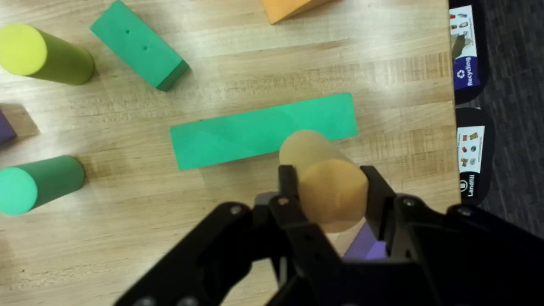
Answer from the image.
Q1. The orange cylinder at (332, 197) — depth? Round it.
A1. 15 centimeters

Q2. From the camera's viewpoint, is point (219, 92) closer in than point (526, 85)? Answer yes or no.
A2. yes

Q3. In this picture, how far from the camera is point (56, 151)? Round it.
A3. 32 centimeters

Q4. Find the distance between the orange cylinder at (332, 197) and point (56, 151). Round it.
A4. 30 centimeters

